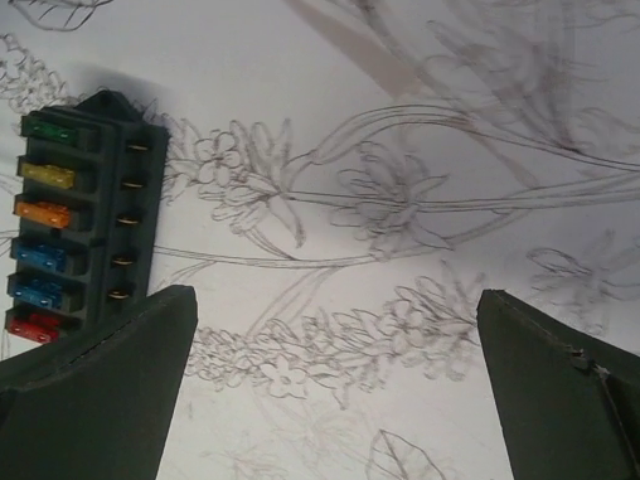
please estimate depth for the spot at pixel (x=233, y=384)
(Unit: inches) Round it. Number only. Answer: 9
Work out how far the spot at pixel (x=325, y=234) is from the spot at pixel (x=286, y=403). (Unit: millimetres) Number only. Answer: 77
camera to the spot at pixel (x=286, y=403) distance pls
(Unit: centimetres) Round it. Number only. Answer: 22
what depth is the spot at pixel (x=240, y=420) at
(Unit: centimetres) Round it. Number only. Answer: 22
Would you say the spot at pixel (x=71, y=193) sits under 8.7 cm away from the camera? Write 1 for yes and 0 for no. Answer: 0
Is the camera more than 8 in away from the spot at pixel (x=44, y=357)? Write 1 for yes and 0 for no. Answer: 0
